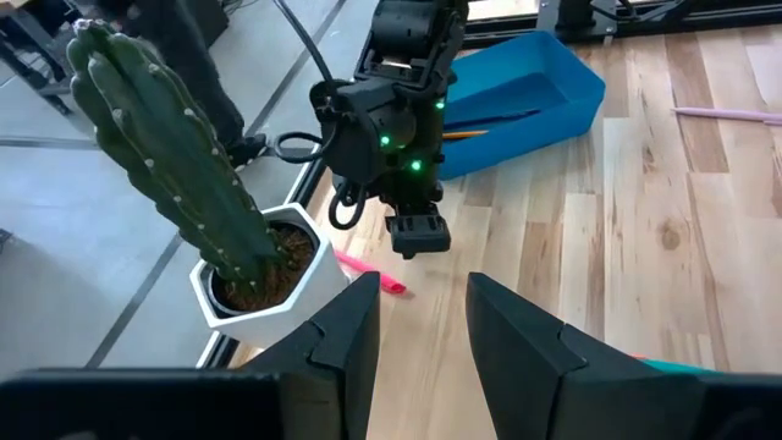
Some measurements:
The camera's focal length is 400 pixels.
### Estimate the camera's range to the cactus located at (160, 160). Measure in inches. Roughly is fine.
10 inches

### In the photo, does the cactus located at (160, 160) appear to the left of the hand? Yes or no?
yes

